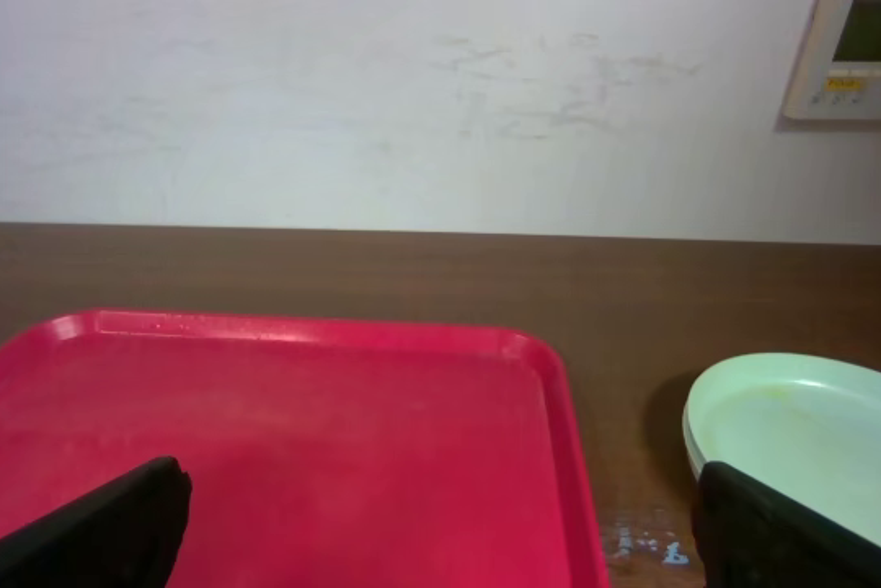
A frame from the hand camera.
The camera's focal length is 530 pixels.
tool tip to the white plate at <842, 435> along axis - 198 millimeters
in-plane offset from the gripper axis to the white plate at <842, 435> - 259 millimeters right and 152 millimeters down
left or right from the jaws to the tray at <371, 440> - Left
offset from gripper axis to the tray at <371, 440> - 43 millimeters left and 152 millimeters down
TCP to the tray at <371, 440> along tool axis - 192 millimeters
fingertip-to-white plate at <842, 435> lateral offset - 259 millimeters right
